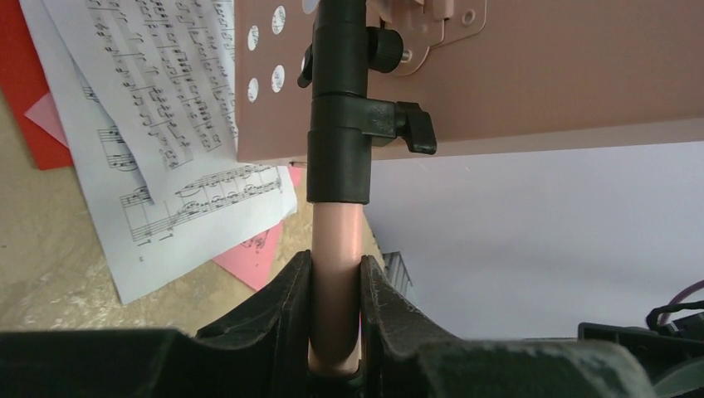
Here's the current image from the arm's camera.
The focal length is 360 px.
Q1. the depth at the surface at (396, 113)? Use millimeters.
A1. 131mm

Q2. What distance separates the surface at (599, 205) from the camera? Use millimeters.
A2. 547mm

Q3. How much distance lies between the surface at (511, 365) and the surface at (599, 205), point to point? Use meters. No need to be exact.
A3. 0.63m

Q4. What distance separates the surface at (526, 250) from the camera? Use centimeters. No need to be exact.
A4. 63cm

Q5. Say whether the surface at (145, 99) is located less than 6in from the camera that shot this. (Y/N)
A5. N

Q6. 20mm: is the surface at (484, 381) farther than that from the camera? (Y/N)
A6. Y

